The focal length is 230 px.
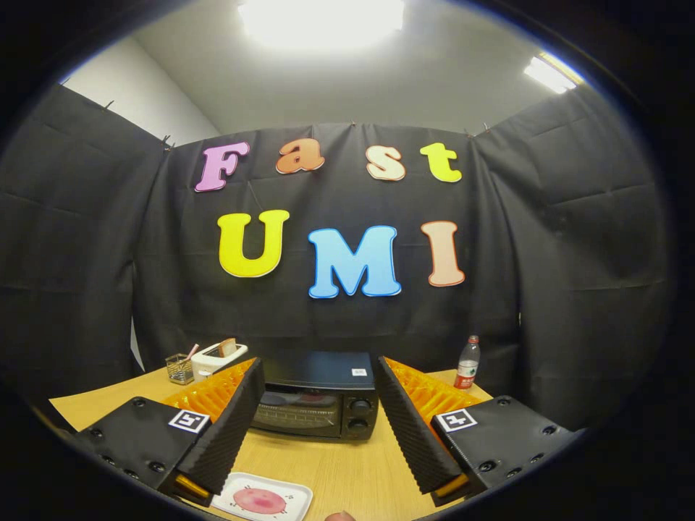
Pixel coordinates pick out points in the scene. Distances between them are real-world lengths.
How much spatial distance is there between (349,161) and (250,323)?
902 mm

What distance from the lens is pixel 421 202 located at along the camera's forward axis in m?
0.94

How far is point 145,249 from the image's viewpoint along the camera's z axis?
0.83 metres

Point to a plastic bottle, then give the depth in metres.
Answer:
(468,362), 0.525 metres

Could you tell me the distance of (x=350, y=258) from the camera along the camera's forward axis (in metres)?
0.88

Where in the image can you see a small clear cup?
[180,368]

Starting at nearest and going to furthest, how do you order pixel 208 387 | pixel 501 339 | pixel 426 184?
pixel 208 387
pixel 501 339
pixel 426 184

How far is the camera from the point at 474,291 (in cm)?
84.6

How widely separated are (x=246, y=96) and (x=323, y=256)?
174.7cm

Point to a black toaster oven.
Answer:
(318, 401)

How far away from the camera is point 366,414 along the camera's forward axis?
0.33 m

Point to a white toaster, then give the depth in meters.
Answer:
(213, 363), 0.470 meters

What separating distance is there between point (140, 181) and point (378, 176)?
4.193 ft

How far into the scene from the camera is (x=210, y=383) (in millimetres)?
88

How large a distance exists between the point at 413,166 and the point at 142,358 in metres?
1.74

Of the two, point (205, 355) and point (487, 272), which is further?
point (487, 272)

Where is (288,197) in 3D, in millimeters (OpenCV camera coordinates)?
(-243, -306, 924)

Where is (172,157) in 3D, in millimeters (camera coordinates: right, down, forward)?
(-1012, -720, 949)

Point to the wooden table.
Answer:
(355,470)

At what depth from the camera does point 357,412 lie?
1.085ft

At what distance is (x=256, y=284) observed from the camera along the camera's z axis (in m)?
0.84

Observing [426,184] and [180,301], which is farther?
[426,184]

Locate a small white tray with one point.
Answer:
(268, 499)
